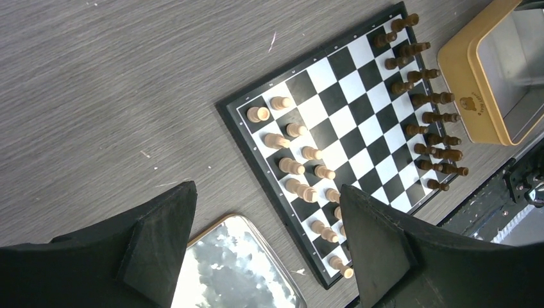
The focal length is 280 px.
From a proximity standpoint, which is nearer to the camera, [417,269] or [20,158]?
[417,269]

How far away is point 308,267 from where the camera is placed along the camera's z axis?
0.37m

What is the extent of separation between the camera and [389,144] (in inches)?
14.97

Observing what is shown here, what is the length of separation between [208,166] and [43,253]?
26.0 centimetres

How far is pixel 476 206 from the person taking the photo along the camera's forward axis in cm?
49.3

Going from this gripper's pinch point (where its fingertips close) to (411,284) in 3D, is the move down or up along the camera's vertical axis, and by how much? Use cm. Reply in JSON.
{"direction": "down", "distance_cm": 1.7}

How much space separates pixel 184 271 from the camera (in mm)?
309

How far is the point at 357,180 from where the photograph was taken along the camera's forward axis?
36.7 centimetres

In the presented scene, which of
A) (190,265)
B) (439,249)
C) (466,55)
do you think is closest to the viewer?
(439,249)

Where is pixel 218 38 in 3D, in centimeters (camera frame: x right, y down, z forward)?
(-5.8, -12.5, 29.7)

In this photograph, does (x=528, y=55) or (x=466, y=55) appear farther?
(x=528, y=55)

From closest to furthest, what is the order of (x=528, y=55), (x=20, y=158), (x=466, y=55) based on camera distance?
1. (x=20, y=158)
2. (x=466, y=55)
3. (x=528, y=55)

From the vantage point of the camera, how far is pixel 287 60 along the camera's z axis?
12.95 inches

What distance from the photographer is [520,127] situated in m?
0.45

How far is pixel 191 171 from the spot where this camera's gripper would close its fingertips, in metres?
0.17

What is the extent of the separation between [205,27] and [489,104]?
409mm

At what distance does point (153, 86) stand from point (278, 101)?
0.13 m

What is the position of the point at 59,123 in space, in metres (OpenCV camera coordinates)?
(-0.196, -0.029, 0.254)

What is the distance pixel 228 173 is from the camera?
1.043ft

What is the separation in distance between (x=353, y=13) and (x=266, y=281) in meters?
0.36

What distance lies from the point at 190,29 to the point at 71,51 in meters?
0.11

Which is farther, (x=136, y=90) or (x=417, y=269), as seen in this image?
(x=136, y=90)

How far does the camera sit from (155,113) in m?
0.28

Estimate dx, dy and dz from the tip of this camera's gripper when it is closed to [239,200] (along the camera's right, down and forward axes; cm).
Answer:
(-3.5, 3.6, 17.7)

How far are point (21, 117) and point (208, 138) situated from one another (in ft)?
0.54

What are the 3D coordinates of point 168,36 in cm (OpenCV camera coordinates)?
(-10.5, -11.9, 27.9)

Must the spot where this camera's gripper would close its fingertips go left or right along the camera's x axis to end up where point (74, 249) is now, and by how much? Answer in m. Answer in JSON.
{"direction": "left", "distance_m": 0.039}
